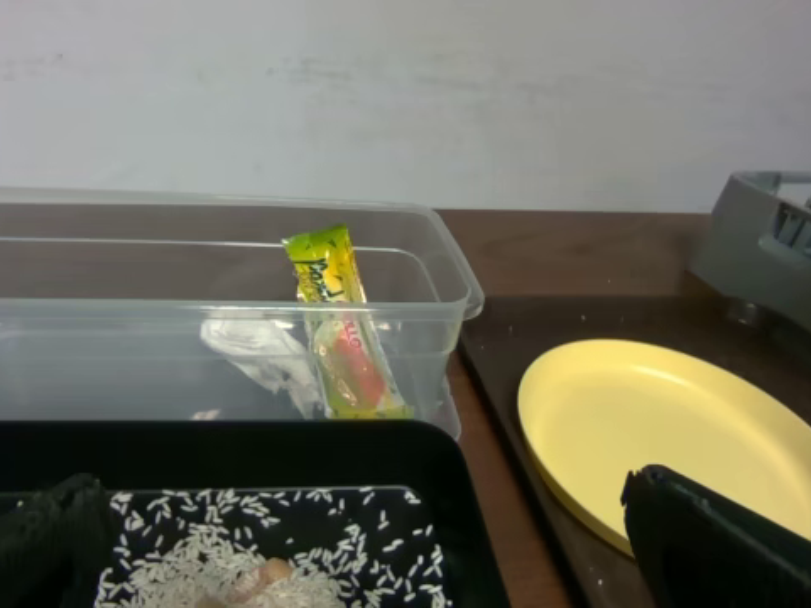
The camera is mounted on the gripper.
Q: How far forward must the end effector still travel before its fingertips come level with the snack wrapper at (350, 357)? Answer in a sentence.
A: The snack wrapper at (350, 357) lies ahead of the gripper tips, along the gripper axis, by 6.5 inches.
Q: For alignment with the yellow-green plate at (627, 406), what lateral step should the arm take? Answer in a sentence.
A: The horizontal offset in the image from the tool tip to the yellow-green plate at (627, 406) is 6.9 inches right.
Q: Tell me the along-axis distance from the gripper's tips to the yellow-green plate at (627, 406). Answer in a sentence.
A: Measured along the approach axis, the fingertips are short of the yellow-green plate at (627, 406) by 9.0 inches.
